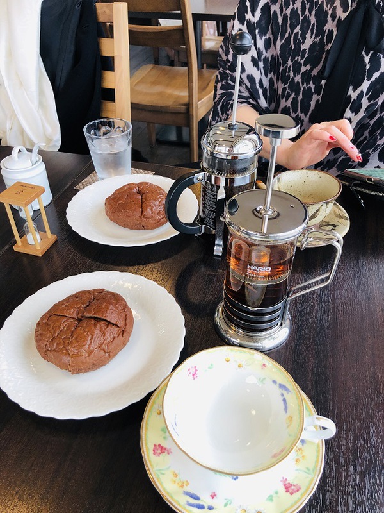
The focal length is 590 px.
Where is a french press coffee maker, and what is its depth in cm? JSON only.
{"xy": [266, 254], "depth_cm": 52.9}
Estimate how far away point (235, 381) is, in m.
0.501
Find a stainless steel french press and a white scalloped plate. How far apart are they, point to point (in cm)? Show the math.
Stainless steel french press: pixel (219, 167), depth: about 62.6 cm
White scalloped plate: pixel (111, 232), depth: about 73.6 cm
Offset across the image: about 14.3 cm
Depth offset = 73.6 - 62.6 = 11.0 cm
Distance = sqrt(offset across the image^2 + depth offset^2) = sqrt(14.3^2 + 11.0^2) = 18.0 cm
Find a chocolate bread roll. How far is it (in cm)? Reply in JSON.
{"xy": [84, 329], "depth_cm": 54.8}
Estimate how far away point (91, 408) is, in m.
0.516
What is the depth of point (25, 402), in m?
0.519
